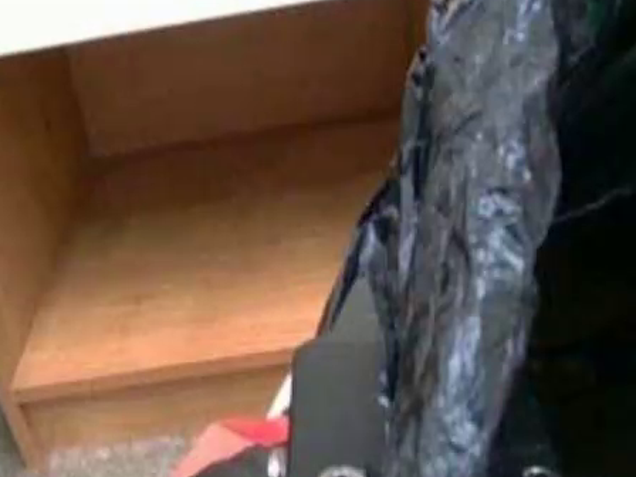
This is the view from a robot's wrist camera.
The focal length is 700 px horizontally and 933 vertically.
1. Say how far the point at (141, 188) is from the point at (308, 305). Answer in cm. Answer in JSON.
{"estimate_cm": 26.4}
2. does the point at (48, 136) sit further than 100 cm away from the lens
Answer in JSON.
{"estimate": false}
3. Which is at less depth: the point at (308, 305) or the point at (281, 155)? Answer in JSON.
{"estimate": "point at (308, 305)"}
4. What's the depth to the point at (274, 216)? Answer in cm. Answer in JSON.
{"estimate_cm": 69.4}
